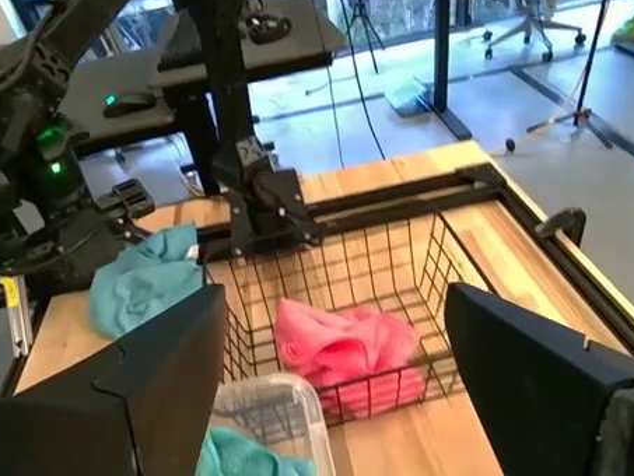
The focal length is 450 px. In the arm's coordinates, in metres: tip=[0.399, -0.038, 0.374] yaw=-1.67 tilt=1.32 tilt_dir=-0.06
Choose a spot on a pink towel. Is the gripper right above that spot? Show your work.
Pink towel: at (344, 345)
Going straight down, the gripper lands: below the image
Offset right in the image ~ -0.012 m
Offset up in the image ~ 0.232 m
Image right, in the arm's axes = (cos(yaw), sin(yaw)) = (cos(-1.67), sin(-1.67)) = (-0.099, -0.995)
Image up, in the arm's axes = (-sin(yaw), cos(yaw)) = (0.995, -0.099)
Move = offset right * image right + offset up * image up = -0.012 * (-0.099, -0.995) + 0.232 * (0.995, -0.099) = (0.232, -0.011) m
Target = tip + move = (0.399, -0.038) + (0.232, -0.011) = (0.631, -0.049) m
Length of the move = sqrt(0.232**2 + (-0.011)**2) = 0.232 m
Lined up (within 0.02 m)? 0.232 >= 0.02, so no
